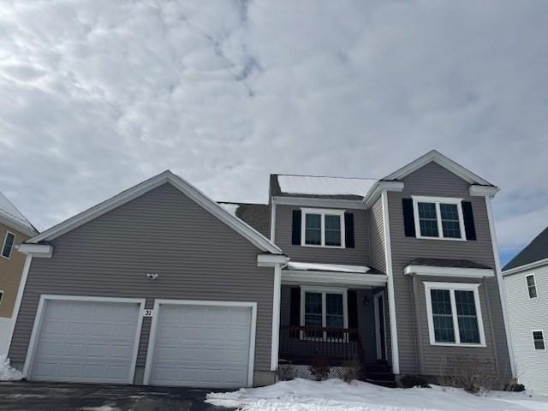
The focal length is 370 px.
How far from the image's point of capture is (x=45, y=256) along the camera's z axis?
36.3 feet

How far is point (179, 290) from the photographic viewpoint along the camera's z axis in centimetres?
1084

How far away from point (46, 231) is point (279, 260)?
6991 millimetres

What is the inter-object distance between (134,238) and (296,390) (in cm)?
637

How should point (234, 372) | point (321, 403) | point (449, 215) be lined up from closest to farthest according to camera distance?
point (321, 403)
point (234, 372)
point (449, 215)

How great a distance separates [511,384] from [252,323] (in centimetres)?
798

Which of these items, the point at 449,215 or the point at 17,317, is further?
the point at 449,215

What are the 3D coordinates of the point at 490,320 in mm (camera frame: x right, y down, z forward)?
(6746, 3593, 11680)

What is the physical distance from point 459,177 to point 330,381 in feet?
28.5

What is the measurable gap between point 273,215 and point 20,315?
29.5 ft

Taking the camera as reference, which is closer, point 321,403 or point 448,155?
point 321,403

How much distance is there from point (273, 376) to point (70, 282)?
640 cm

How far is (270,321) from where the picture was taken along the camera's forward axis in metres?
10.6

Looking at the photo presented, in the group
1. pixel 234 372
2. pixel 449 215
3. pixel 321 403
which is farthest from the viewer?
pixel 449 215

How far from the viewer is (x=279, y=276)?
11.0m

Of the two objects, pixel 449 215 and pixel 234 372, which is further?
pixel 449 215

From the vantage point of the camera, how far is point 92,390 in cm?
875

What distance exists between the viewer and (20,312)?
10.5 metres

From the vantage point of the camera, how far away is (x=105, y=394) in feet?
27.6

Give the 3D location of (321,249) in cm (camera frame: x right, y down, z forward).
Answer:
(187, 174, 1474)

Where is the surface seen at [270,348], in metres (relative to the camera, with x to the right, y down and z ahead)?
(-0.11, 3.95, 10.30)

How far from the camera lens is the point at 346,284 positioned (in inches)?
540

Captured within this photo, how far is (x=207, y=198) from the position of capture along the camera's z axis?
11.7 m
